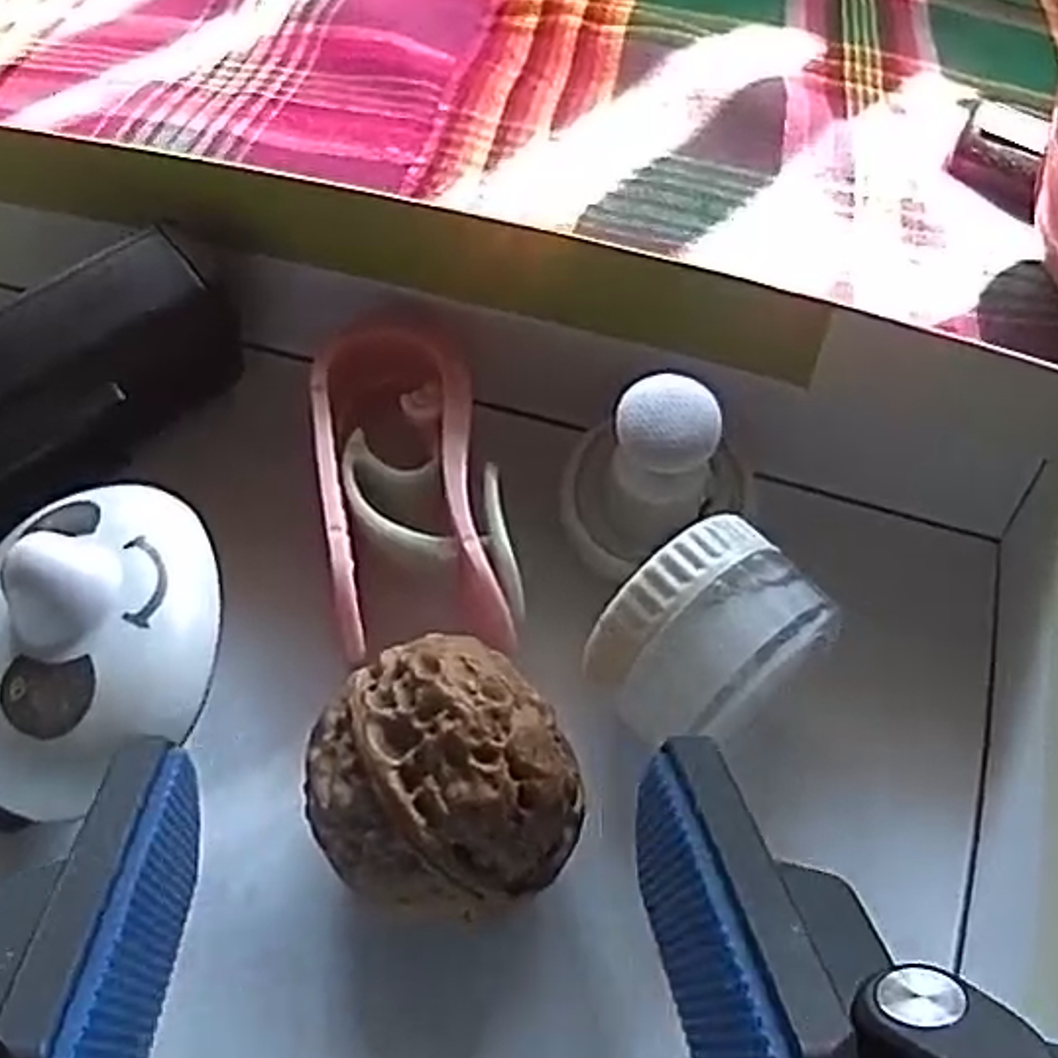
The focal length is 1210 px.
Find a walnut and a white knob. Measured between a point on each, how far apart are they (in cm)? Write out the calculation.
Walnut: at (441, 773), depth: about 11.6 cm
White knob: at (59, 587), depth: about 13.0 cm
Gap across the image: about 4.5 cm
Depth gap = 13.0 - 11.6 = 1.4 cm
Straight-line distance = sqrt(gap across the image^2 + depth gap^2) = sqrt(4.5^2 + 1.4^2) = 4.7 cm
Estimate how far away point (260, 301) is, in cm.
17.7
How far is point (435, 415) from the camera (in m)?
0.158
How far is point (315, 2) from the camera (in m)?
0.258
